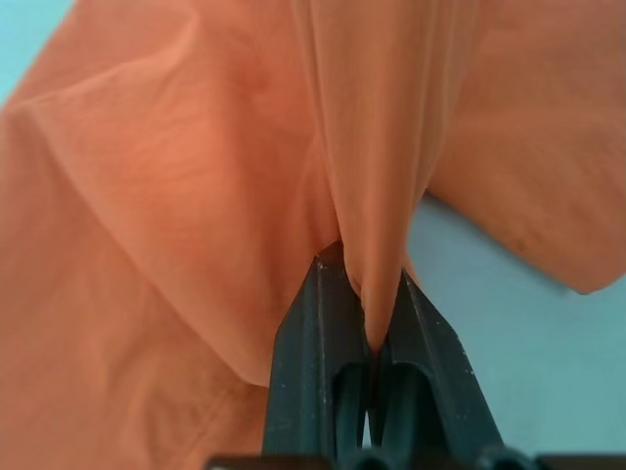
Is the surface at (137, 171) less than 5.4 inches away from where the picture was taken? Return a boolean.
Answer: true
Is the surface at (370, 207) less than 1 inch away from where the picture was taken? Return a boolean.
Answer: false
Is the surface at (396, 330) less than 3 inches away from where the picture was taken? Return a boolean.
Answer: true
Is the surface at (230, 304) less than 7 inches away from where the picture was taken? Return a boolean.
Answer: true
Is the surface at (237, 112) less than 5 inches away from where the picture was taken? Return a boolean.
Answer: true
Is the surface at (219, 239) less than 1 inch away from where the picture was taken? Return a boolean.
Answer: false
